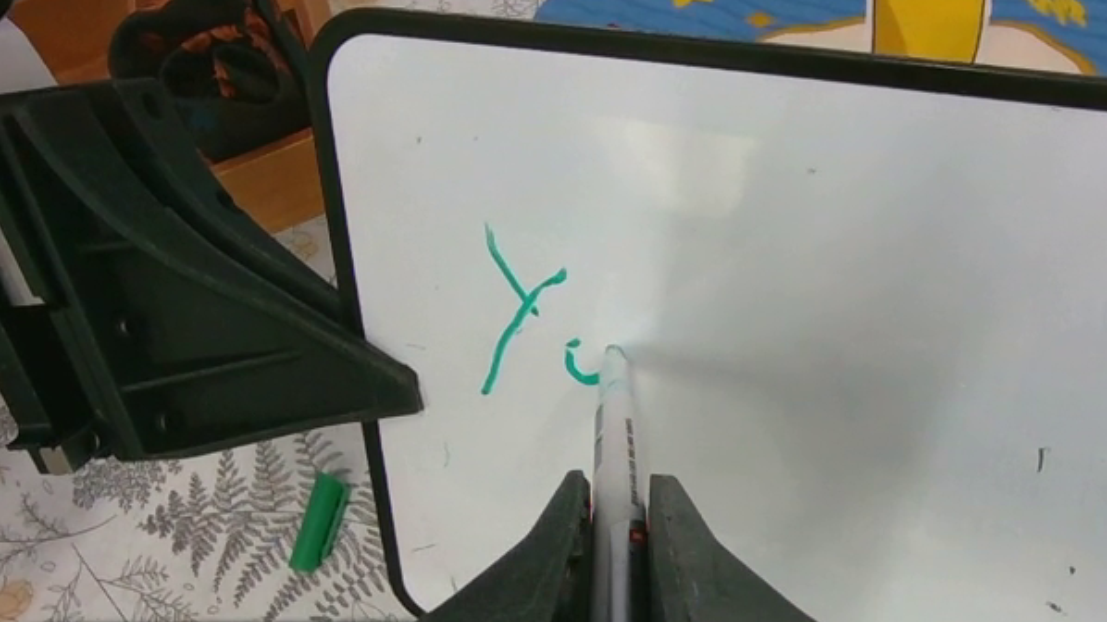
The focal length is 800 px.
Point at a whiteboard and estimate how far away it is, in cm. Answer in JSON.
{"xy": [1006, 326], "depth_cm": 18.5}
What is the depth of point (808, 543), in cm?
23.0
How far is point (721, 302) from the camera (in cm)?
19.8
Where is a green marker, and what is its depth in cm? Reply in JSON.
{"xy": [330, 493], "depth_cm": 34.1}
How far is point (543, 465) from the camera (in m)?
0.239
